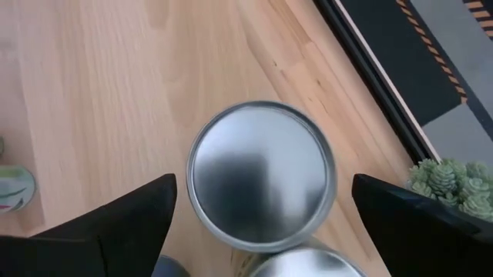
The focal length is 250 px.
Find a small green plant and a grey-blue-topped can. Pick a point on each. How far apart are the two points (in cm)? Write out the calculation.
Small green plant: at (456, 183), depth ≈ 26.0 cm
Grey-blue-topped can: at (260, 166), depth ≈ 11.6 cm
Offset across the image ≈ 21.8 cm
Depth offset = 26.0 - 11.6 = 14.4 cm
Total distance = sqrt(offset across the image^2 + depth offset^2) = sqrt(21.8^2 + 14.4^2) = 26.1 cm
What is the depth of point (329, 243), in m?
0.34
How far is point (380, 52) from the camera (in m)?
1.30
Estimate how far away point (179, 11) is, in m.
0.23
